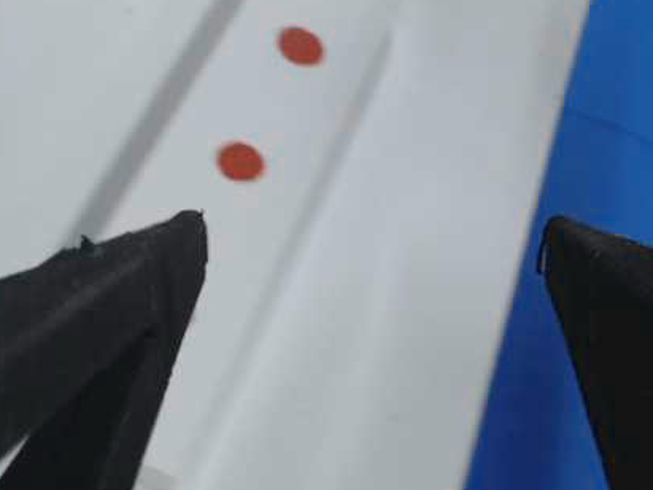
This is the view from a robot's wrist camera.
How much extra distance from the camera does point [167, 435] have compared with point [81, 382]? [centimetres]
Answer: 18.9 cm
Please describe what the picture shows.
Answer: Two dark gripper fingers are positioned over a pale, ridged surface bearing two red dots, with a bright blue area along the right side.
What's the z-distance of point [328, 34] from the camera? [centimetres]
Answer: 40.1 cm
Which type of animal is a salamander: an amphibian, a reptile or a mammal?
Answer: A salamander is an amphibian.
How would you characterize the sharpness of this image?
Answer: Somewhat blurry and soft
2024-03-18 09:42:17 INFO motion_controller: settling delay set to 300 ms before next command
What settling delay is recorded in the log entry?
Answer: The recorded settling delay is 300 ms.
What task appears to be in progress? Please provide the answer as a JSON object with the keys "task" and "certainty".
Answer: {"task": "positioning an open gripper close to a pale, ridged surface", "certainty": "low"}
